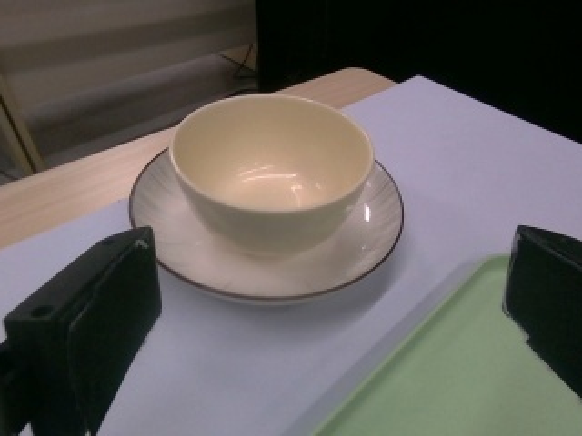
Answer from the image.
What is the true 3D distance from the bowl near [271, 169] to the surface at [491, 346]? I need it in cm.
18.7 cm.

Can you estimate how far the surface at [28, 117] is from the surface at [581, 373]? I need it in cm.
190.6 cm.

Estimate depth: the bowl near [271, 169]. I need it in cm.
30.3 cm.

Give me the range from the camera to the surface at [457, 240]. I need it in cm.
28.7 cm.

